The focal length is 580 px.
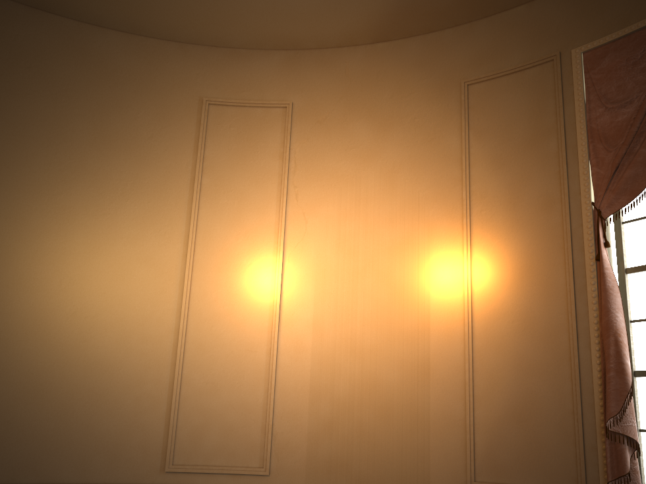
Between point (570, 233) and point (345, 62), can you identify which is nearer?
point (570, 233)

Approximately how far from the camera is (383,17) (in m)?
4.42

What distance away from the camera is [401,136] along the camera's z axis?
14.4 ft

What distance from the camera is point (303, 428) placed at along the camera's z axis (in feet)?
13.0

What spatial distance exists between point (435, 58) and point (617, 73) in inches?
53.9

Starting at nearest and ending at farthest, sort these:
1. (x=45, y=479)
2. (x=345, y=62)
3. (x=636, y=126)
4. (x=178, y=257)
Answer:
1. (x=636, y=126)
2. (x=45, y=479)
3. (x=178, y=257)
4. (x=345, y=62)

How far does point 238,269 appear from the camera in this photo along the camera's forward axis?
4356 mm

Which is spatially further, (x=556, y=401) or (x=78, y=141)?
(x=78, y=141)

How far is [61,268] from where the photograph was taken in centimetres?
416

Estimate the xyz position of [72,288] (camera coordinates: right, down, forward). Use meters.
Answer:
(-1.75, 0.33, 4.15)

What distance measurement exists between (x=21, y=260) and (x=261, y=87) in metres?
2.20

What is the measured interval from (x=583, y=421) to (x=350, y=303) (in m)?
1.69

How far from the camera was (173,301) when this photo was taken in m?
4.27

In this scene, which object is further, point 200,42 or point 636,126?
point 200,42

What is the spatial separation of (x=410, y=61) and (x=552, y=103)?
47.1 inches

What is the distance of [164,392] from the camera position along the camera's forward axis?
4.09 meters

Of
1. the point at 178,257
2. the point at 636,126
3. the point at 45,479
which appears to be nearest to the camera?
the point at 636,126

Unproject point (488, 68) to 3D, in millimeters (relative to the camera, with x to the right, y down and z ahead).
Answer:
(1191, -1243, 4217)

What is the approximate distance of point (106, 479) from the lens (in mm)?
3878

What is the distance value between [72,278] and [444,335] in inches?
103

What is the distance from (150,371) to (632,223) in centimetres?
333

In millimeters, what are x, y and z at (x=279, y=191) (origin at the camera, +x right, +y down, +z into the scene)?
(-329, -386, 4515)

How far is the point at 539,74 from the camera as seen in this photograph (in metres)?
3.96
